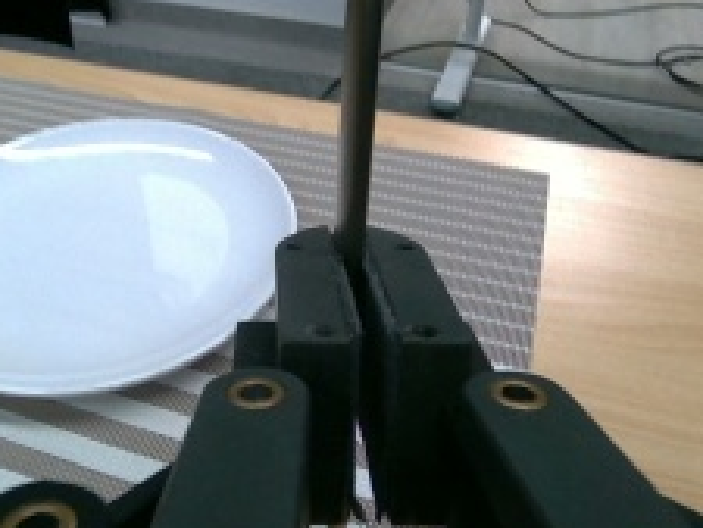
Pixel (179, 267) is at a depth of 33 centimetres.
distance from pixel (304, 89) to pixel (354, 226) is roughly 171 centimetres
Comparing pixel (629, 39) with pixel (585, 201), the nearer to the camera is pixel (585, 201).
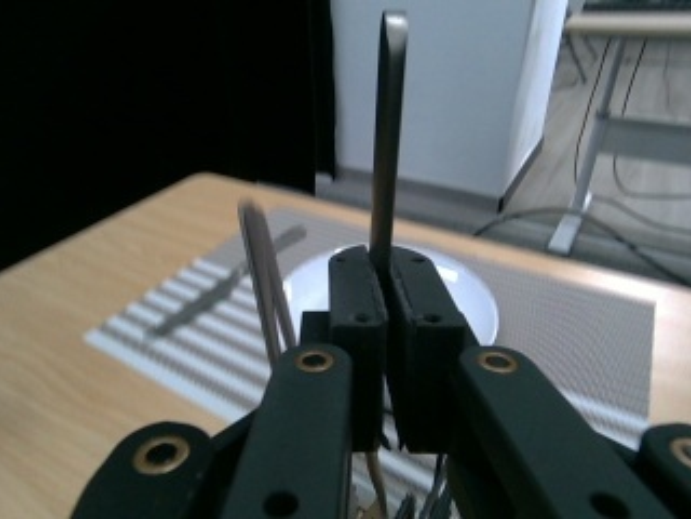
Pixel (456, 210) is at a depth of 200 centimetres.
distance from pixel (422, 76) to pixel (456, 210) is roughly 56 centimetres
Comparing pixel (422, 76) with pixel (195, 485), the nearer to the camera is pixel (195, 485).
